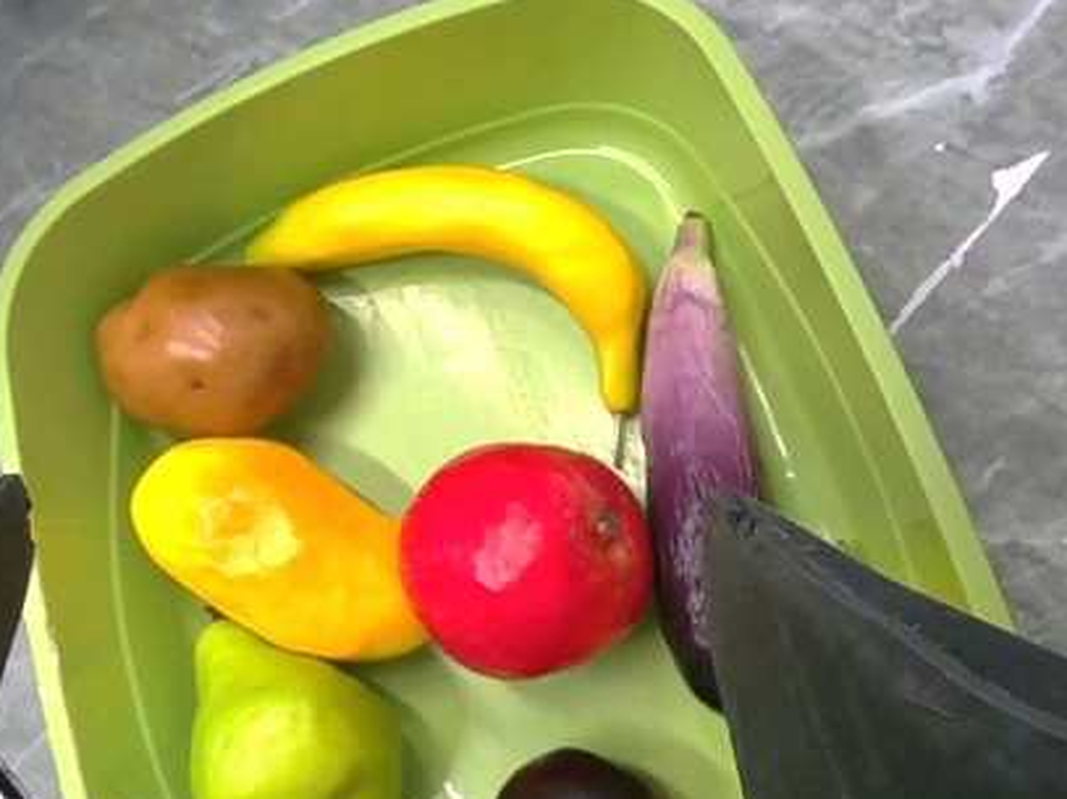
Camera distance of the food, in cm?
about 34.1 cm
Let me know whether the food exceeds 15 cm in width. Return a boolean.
false
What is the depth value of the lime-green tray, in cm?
about 42.1 cm
